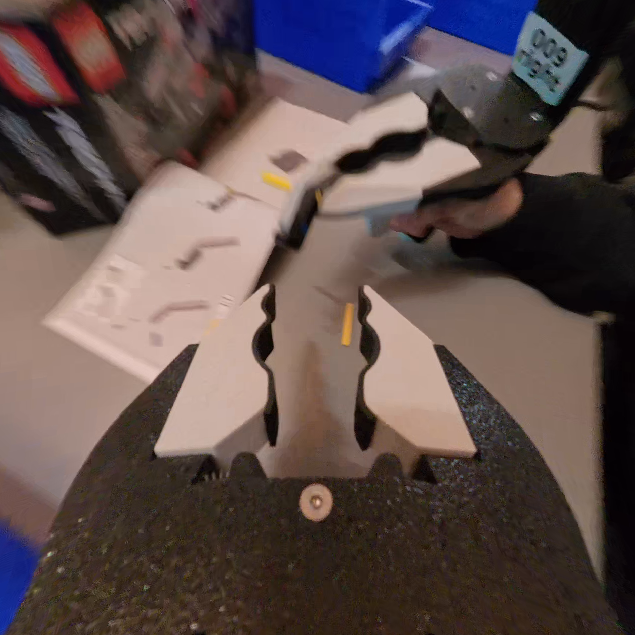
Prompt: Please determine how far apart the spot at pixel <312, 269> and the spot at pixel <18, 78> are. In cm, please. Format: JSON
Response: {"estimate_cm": 21.6}

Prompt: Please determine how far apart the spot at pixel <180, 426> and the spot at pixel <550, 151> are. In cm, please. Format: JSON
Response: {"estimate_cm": 53.9}

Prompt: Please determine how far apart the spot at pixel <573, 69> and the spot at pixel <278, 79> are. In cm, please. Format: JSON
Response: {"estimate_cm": 37.7}

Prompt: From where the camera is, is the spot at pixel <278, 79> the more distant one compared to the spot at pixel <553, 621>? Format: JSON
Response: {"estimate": true}

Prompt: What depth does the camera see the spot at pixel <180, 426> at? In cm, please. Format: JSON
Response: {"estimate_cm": 6.8}

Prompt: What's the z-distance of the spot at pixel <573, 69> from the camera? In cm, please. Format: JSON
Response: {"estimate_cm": 14.1}

